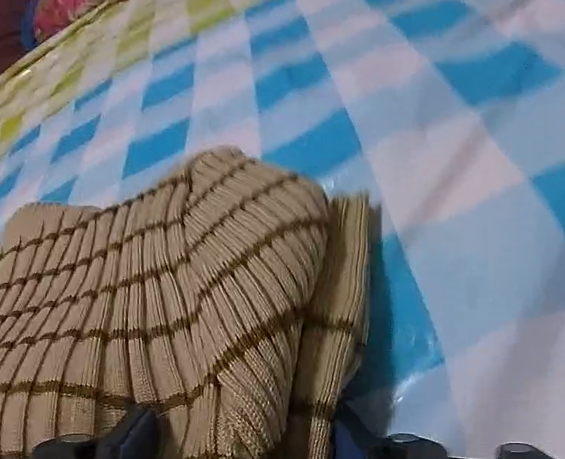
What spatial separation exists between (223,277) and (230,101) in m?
0.261

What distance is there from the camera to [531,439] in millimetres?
130

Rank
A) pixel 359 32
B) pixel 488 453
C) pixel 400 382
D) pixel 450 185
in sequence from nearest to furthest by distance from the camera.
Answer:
pixel 488 453 < pixel 400 382 < pixel 450 185 < pixel 359 32

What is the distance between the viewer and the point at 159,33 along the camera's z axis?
62.2 cm

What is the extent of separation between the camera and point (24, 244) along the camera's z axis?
0.864 ft

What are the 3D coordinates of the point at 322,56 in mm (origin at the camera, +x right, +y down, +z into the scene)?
(30, -126, 367)

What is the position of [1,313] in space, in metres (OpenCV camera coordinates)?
(-0.129, 0.036, 0.215)

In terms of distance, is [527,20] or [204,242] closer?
[204,242]

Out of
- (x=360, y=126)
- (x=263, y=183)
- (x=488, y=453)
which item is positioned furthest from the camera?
(x=360, y=126)

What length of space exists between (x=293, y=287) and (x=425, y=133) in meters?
0.127

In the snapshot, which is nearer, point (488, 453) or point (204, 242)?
point (488, 453)

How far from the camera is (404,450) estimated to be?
88 mm

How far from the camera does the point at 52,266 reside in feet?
0.766

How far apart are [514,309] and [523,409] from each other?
0.034 m

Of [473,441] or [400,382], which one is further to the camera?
[400,382]

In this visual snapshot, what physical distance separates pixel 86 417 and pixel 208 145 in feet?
0.783

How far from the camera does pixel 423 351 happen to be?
161mm

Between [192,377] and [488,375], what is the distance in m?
0.088

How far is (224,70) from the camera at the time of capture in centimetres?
43.7

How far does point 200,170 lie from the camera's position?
8.55 inches

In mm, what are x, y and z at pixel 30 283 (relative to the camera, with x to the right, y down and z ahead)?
(-119, 24, 228)

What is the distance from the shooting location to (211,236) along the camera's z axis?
0.550ft

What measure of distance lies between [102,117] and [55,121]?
0.395 feet
